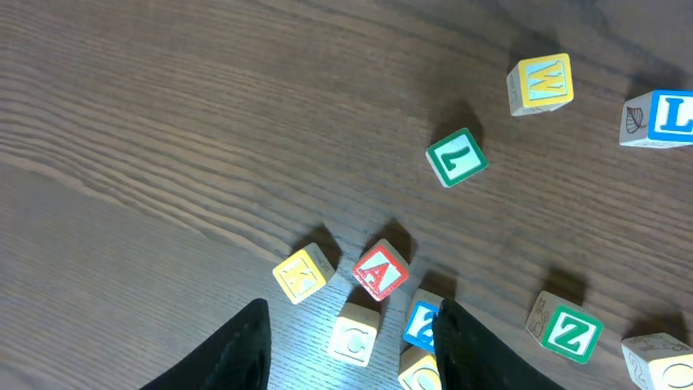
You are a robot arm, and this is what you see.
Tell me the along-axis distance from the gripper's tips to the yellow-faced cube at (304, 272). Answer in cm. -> 12.9 centimeters.
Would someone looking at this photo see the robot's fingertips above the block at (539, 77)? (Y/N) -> N.
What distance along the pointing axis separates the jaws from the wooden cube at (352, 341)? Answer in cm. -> 10.4 centimeters.
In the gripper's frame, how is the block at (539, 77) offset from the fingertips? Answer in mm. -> Right 120 millimeters, up 42 millimeters, forward 159 millimeters.
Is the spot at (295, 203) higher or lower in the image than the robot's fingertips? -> Higher.
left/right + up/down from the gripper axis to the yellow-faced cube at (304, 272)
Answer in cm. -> Left 3.1 centimeters, down 8.6 centimeters.
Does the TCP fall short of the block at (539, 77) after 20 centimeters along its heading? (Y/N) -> N.
